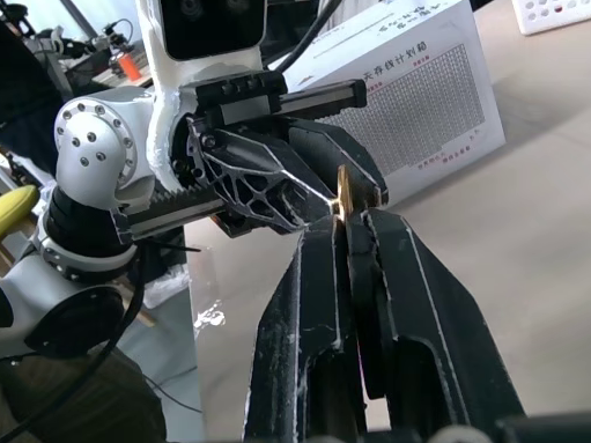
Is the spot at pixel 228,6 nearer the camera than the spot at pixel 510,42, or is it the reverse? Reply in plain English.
The spot at pixel 228,6, by the look of it.
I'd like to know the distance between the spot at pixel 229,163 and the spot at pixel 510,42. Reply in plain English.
Estimated: 24.7 inches.
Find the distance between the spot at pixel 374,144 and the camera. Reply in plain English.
About 16.2 inches.
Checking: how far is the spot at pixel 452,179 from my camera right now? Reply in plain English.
Estimated at 17.3 inches.
